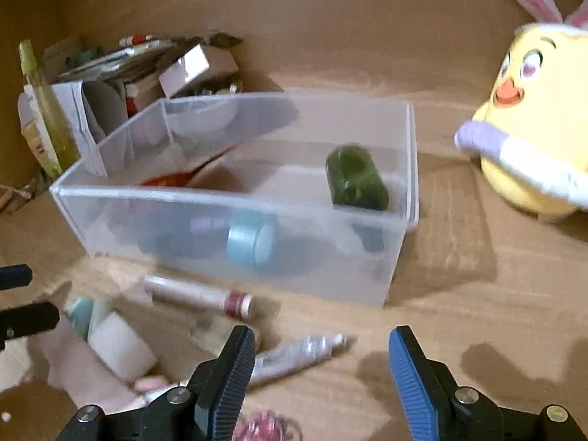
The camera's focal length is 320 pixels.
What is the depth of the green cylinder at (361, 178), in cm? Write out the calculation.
Real span: about 3.8 cm
Edge pixels: (329, 185), (379, 175)
Apparent span = sqrt((379 - 329)^2 + (185 - 175)^2) = 51 px
Depth = focal length * real span / apparent span = 320 * 3.8 / 51 = 23.8 cm
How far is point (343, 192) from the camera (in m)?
0.221
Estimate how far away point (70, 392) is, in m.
0.125
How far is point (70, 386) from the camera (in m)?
0.128
